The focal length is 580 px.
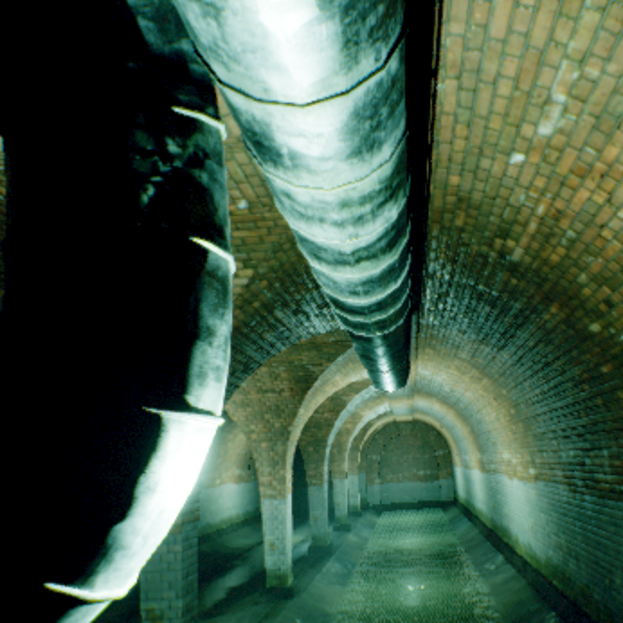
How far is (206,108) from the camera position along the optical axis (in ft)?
6.00

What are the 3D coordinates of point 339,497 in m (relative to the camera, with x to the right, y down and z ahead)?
(1.04, 6.74, 20.09)

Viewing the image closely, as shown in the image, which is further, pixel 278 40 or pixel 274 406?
pixel 274 406

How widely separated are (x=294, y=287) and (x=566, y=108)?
347 centimetres

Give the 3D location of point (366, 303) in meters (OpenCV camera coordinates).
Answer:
(0.36, -0.04, 3.65)

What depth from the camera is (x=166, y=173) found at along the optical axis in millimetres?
1672

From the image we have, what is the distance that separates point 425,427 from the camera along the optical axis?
29.5 meters

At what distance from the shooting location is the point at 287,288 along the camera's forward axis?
598cm

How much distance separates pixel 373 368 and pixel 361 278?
338 cm

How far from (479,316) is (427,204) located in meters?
2.87

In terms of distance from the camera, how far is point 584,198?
3.57 metres

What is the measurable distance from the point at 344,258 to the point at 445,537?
17.9m

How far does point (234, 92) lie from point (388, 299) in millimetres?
2206

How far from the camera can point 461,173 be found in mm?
4016

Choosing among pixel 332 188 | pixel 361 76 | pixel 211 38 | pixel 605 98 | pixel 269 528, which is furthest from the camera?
pixel 269 528

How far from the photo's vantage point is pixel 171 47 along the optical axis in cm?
172

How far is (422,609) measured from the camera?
33.7 feet

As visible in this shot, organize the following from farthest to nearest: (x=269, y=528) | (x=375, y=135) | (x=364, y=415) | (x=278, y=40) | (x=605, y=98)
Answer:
(x=364, y=415) > (x=269, y=528) > (x=605, y=98) > (x=375, y=135) > (x=278, y=40)

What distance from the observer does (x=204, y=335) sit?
1.66m

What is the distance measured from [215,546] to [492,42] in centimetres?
1981

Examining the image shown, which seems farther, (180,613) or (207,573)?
(207,573)

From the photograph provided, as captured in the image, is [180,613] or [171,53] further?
[180,613]

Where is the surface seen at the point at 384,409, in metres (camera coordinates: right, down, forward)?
(2.81, 3.76, 21.28)
